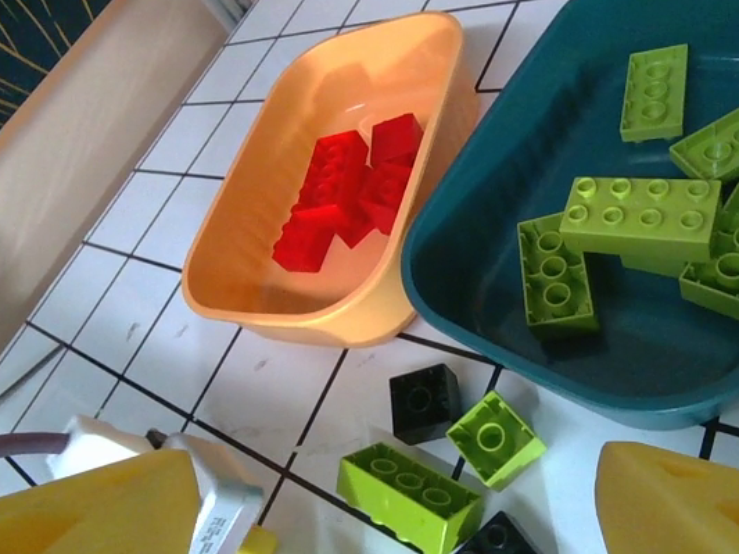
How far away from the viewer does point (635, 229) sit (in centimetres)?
24.0

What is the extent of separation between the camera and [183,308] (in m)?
0.453

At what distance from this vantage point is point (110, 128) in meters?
0.671

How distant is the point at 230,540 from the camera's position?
0.664 feet

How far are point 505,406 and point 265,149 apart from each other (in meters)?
0.266

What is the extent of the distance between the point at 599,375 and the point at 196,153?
470mm

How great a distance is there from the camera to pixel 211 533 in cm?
19.4

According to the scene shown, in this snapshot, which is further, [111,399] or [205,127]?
[205,127]

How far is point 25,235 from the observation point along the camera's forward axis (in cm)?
61.8

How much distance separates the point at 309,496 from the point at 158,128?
0.559 meters

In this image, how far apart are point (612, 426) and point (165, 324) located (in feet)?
1.141

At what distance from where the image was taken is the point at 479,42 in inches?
17.36

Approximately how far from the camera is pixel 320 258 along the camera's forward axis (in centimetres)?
39.1

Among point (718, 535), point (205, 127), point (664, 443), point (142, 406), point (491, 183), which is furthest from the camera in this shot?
point (205, 127)

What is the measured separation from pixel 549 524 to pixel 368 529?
0.092 meters

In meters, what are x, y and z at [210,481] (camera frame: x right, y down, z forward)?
(-0.054, 0.069, 0.187)

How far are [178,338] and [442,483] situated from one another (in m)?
0.259

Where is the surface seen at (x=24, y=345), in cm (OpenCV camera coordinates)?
(-34.5, 6.8, 55.1)

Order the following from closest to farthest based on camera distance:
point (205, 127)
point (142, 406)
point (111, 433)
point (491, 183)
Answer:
point (111, 433)
point (491, 183)
point (142, 406)
point (205, 127)

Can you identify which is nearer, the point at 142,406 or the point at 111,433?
the point at 111,433

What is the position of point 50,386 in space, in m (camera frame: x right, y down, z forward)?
(-0.284, 0.098, 0.491)

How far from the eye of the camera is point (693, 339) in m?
0.244
